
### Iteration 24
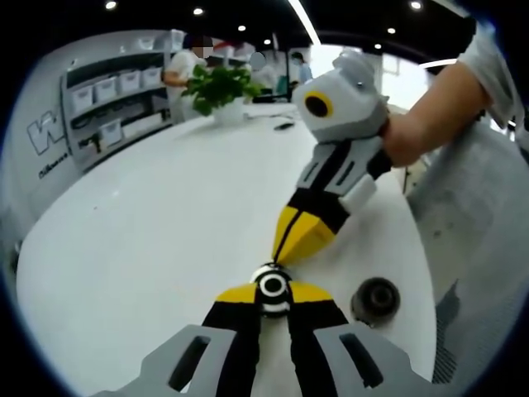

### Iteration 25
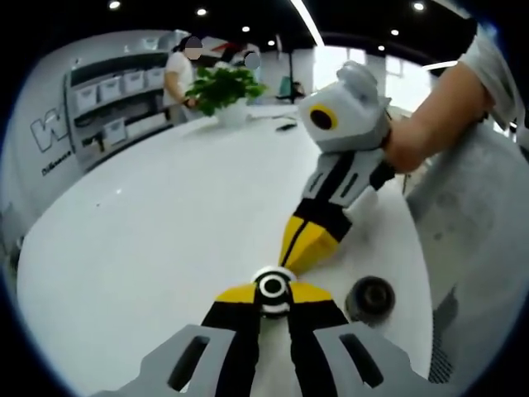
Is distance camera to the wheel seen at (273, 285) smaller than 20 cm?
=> Yes
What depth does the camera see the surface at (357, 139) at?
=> 13.6 cm
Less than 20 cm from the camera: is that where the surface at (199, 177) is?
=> No
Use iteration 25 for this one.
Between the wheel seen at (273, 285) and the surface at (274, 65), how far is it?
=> 496.4 cm
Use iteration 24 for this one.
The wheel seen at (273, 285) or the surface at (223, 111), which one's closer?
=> The wheel seen at (273, 285)
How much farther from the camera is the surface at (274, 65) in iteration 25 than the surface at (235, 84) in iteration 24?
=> 293.4 cm
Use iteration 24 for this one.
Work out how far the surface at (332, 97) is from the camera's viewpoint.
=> 11.7 cm
